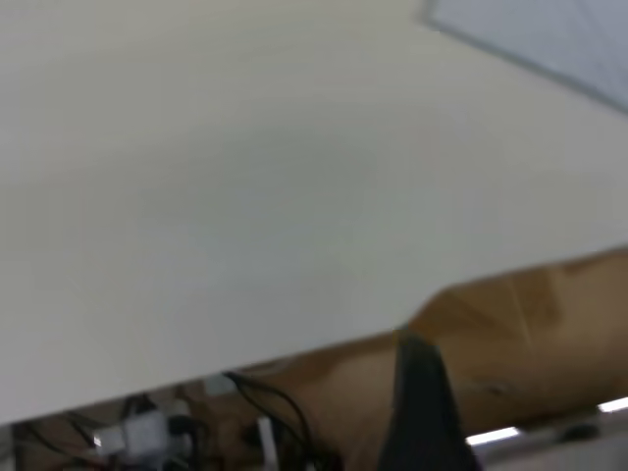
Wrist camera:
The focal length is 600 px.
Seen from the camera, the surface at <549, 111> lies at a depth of 502 mm.
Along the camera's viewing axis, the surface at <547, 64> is 508 mm out.
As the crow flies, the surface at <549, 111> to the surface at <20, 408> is 476 mm.
